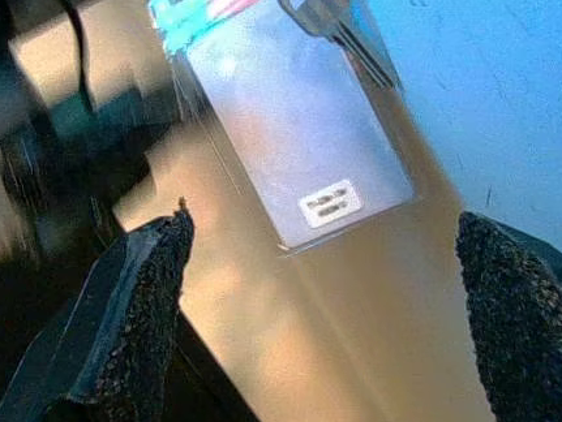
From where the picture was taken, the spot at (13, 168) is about 19 centimetres away.
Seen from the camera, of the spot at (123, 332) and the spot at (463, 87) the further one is the spot at (463, 87).
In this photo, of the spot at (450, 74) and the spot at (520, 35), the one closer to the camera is the spot at (520, 35).
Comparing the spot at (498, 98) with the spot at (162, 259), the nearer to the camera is the spot at (162, 259).
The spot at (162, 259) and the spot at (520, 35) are 8 centimetres apart.
